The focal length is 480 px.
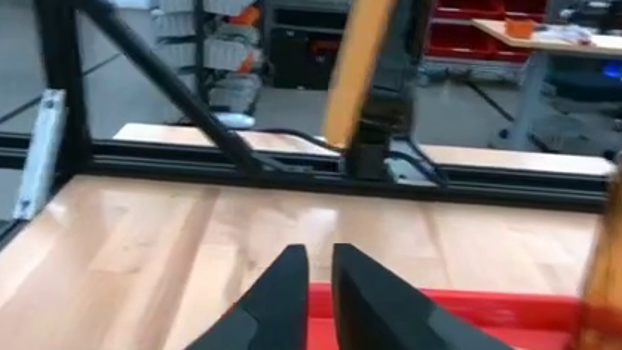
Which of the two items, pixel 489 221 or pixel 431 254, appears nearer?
pixel 431 254

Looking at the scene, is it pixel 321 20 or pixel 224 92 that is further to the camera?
pixel 321 20

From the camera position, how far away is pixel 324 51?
3.624 metres

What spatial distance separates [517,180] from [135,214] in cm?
45.2

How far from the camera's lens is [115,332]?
34.2cm

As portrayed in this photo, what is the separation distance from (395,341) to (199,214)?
45.6 centimetres

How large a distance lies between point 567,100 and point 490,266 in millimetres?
2925

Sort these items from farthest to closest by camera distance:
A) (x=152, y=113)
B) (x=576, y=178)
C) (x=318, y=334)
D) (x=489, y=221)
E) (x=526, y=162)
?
(x=152, y=113) > (x=526, y=162) > (x=576, y=178) > (x=489, y=221) > (x=318, y=334)

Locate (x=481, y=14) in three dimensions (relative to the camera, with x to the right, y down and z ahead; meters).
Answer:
(1.315, -1.251, 3.837)

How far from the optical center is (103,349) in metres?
0.327

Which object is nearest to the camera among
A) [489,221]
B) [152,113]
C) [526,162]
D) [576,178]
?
[489,221]

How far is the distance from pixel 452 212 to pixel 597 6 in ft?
7.491

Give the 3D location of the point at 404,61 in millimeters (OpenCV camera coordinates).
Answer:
(95, -117, 506)

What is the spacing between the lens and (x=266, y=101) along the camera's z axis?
329.5 cm

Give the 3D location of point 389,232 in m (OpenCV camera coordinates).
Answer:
(0.080, 0.059, 0.504)

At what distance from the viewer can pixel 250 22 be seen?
2873 mm

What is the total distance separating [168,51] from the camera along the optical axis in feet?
8.299

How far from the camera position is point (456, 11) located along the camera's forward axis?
3813 millimetres

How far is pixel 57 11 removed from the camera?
0.475 metres

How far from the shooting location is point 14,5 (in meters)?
5.165

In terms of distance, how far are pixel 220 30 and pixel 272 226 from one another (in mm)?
2370

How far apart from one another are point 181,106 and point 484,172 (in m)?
0.374

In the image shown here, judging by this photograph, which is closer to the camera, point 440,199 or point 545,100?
point 440,199
